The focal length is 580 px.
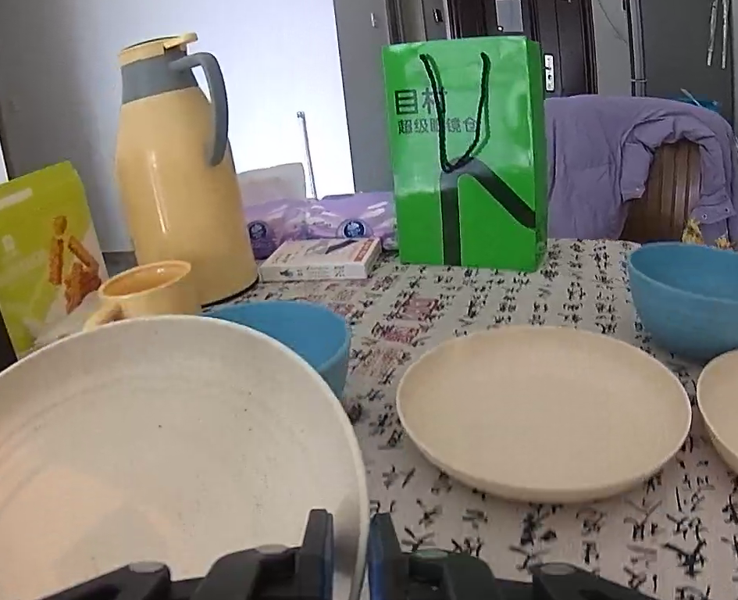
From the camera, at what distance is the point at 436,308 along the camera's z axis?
1.887 feet

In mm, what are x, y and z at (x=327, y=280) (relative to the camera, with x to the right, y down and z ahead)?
(-48, -22, 677)

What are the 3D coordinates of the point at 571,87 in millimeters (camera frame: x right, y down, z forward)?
(1642, -1781, 4355)

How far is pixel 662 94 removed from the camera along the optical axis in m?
2.646

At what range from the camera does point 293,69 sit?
111.39 inches

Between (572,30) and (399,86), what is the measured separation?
4.347 m

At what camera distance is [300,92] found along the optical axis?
9.427ft

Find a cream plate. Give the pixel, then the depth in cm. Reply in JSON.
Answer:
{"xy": [127, 450], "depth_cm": 18.9}

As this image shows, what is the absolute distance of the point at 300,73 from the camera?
9.275ft

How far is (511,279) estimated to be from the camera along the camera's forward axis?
62.9cm

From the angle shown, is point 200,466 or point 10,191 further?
point 10,191

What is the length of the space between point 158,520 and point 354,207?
0.630m

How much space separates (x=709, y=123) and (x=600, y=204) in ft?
1.043

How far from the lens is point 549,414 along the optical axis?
15.08 inches

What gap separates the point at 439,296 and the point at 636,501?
0.340 m

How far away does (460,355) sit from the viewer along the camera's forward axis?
0.433 m

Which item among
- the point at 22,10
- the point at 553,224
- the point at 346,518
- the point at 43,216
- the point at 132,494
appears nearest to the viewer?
the point at 346,518

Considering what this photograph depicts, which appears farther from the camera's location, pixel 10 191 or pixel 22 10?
pixel 22 10
